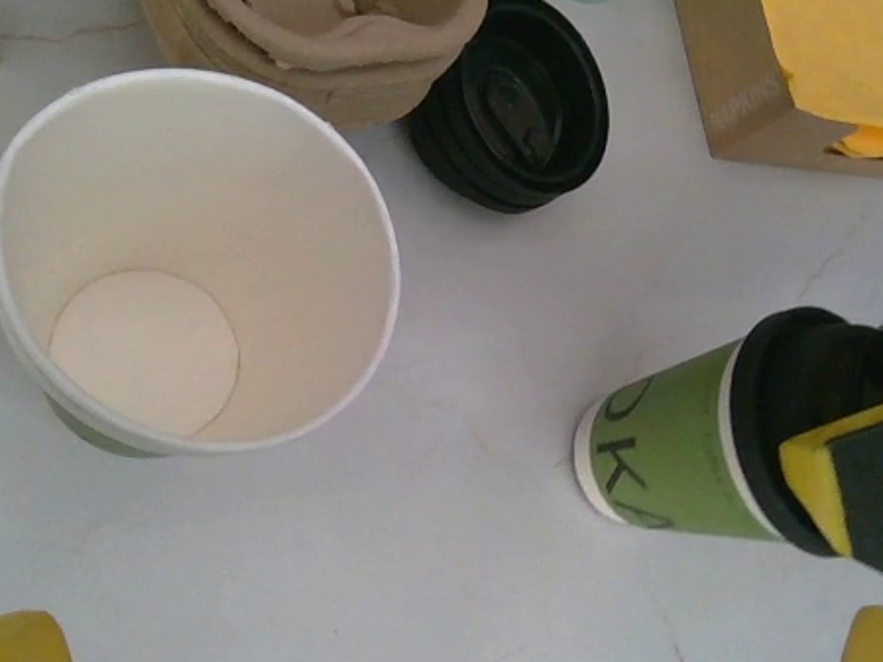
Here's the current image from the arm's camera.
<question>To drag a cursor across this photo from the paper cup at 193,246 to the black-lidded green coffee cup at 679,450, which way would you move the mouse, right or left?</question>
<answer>right</answer>
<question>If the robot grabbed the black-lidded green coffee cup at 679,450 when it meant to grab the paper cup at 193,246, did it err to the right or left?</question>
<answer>right</answer>
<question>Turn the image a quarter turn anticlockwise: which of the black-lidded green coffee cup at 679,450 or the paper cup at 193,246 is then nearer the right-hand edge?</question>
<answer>the black-lidded green coffee cup</answer>
